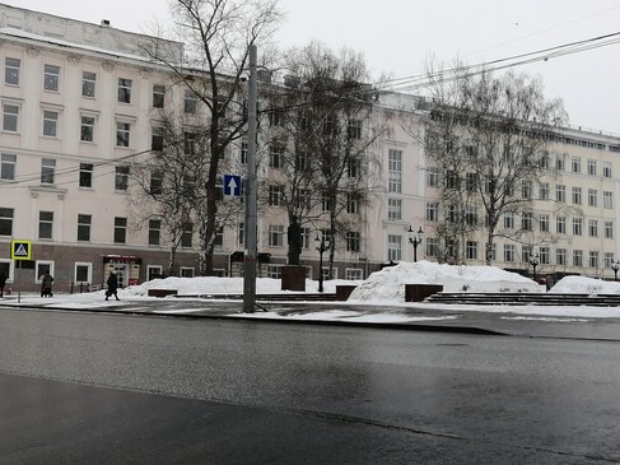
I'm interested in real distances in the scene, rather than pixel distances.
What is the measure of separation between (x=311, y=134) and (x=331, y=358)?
4276cm

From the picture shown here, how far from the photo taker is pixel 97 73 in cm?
6079

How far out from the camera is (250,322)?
21.1 metres

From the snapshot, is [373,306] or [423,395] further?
[373,306]

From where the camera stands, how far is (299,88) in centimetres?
4966

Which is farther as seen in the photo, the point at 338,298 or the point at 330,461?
the point at 338,298

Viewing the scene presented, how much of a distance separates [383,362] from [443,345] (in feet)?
10.5

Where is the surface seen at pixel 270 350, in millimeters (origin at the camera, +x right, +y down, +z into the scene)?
(-652, 1937, 11900)

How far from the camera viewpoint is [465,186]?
188 feet

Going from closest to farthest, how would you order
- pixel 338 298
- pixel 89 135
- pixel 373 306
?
pixel 373 306
pixel 338 298
pixel 89 135

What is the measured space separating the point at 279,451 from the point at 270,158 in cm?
6062

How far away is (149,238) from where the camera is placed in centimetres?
6228

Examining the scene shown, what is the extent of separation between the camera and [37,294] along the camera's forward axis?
5207cm

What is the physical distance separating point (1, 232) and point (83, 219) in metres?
6.79

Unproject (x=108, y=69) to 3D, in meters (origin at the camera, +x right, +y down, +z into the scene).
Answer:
(-17.16, -13.90, 61.29)

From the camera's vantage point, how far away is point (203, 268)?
158 feet

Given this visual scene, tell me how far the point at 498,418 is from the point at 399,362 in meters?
4.01

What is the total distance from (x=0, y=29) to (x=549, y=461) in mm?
59093

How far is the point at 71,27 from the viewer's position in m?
61.9

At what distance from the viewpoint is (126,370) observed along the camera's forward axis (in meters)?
9.64

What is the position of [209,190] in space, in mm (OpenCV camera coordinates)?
(-6230, -2599, 44697)

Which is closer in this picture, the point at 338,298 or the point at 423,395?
the point at 423,395

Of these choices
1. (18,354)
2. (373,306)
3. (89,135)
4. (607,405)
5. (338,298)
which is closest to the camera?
(607,405)
